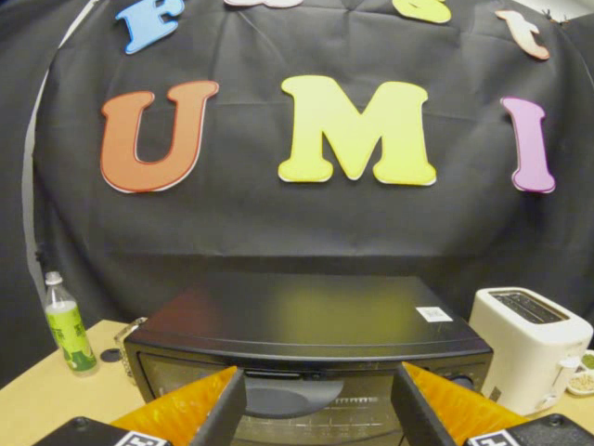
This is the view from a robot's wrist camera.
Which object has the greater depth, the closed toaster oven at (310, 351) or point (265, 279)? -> point (265, 279)
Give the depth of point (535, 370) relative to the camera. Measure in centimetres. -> roughly 23.2 centimetres
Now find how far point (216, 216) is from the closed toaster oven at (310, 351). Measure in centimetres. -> roughly 46.2 centimetres
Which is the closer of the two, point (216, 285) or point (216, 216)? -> point (216, 285)
